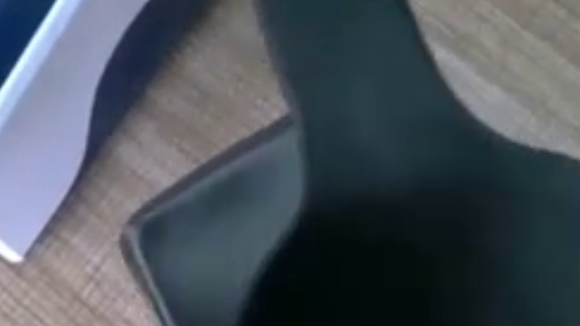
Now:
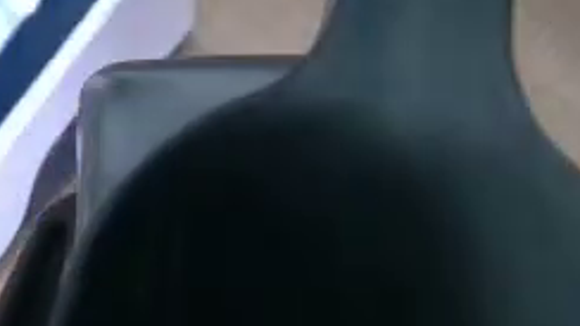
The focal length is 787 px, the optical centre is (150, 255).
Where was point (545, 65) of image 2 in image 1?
out of view
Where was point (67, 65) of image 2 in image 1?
out of view
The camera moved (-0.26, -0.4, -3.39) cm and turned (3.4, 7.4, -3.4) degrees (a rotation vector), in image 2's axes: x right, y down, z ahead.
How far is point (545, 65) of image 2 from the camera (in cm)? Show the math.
In image 1: out of view, so can't triangulate
Depth by eye: about 23.1 cm
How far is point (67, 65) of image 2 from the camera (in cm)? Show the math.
In image 1: out of view, so can't triangulate
Depth by eye: about 16.4 cm
